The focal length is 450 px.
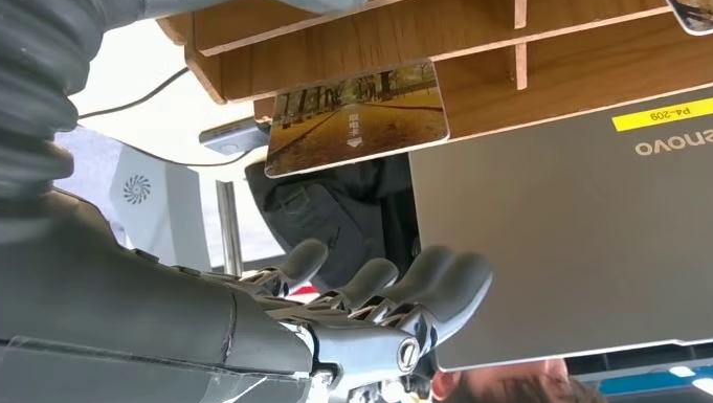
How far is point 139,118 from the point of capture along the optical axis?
1.373 feet

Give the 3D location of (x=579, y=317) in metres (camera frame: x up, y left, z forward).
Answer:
(-0.066, -0.126, 0.248)

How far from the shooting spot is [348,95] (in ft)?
0.471

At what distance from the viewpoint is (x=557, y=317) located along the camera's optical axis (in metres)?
0.251

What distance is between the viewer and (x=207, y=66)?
14.9 cm

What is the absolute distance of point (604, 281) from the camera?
254 mm

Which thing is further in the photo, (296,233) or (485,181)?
(296,233)

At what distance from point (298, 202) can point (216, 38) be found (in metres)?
0.410

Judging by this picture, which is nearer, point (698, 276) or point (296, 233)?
point (698, 276)

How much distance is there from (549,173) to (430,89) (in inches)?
7.63

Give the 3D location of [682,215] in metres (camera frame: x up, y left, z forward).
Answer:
(-0.008, -0.196, 0.259)

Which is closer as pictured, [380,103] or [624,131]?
[380,103]

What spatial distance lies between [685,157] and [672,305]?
10.0cm

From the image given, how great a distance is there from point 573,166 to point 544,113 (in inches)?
6.23

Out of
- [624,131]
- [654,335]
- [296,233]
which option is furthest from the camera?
[296,233]

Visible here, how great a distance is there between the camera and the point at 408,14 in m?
0.146

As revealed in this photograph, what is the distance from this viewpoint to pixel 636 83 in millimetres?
151

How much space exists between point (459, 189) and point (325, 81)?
0.182 m

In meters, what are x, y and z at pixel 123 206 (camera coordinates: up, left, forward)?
(-0.015, 0.696, 1.379)

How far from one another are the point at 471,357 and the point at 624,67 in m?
0.171

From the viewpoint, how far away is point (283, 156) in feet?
0.446

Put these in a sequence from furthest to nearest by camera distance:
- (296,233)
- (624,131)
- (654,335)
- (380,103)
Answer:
(296,233) > (624,131) > (654,335) > (380,103)

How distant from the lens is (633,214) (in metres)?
0.267
